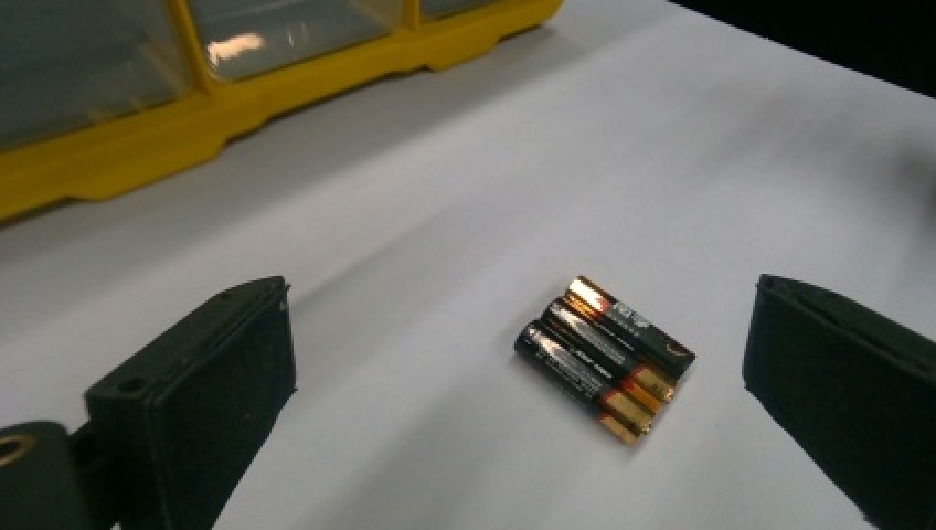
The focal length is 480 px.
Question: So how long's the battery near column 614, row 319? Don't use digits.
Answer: five centimetres

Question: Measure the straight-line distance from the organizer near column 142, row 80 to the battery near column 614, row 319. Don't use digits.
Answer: twenty-one centimetres

